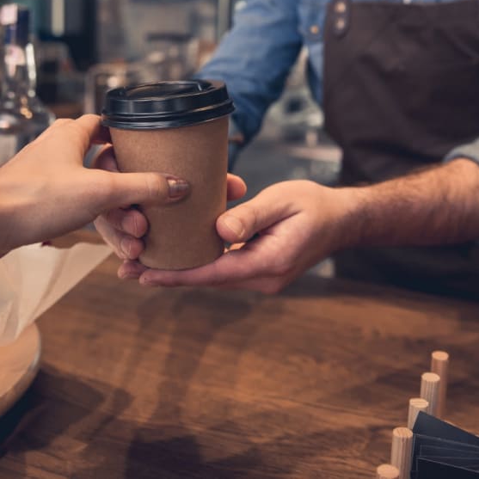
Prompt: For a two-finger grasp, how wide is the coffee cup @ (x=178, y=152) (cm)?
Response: 8.0 centimetres.

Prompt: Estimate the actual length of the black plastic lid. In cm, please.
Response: 9.3 centimetres.

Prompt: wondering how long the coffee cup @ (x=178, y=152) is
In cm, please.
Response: 13.9 centimetres.

